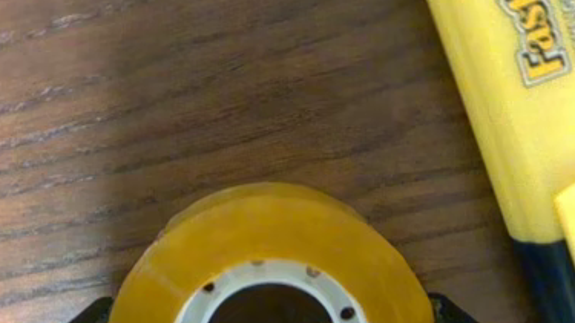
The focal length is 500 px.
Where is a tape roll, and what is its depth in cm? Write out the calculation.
Location: (266, 233)
Edges: (113, 308), (429, 306)
Span in the image = sqrt((429 - 113)**2 + (308 - 306)**2) = 316 px
Actual span ~ 5.1 cm
Distance from the camera = focal length * actual span / span in the image = 500 * 5.1 / 316 = 8.1 cm
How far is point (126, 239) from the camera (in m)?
0.097
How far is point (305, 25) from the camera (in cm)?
9.3
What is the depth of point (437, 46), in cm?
9.3
